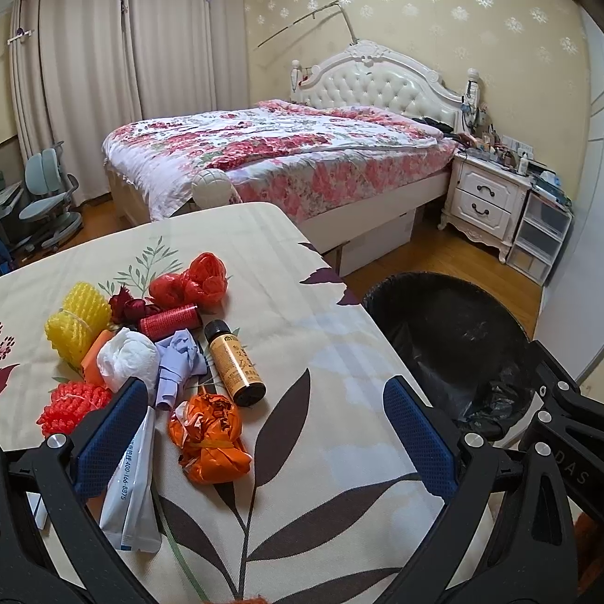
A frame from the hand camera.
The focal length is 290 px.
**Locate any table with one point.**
<312, 325>

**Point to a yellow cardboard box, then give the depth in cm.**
I can't tell, because I don't see any yellow cardboard box.

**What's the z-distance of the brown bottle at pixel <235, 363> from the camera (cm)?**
18.9 centimetres

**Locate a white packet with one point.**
<133, 493>

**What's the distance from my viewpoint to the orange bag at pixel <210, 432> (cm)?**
13.9 centimetres

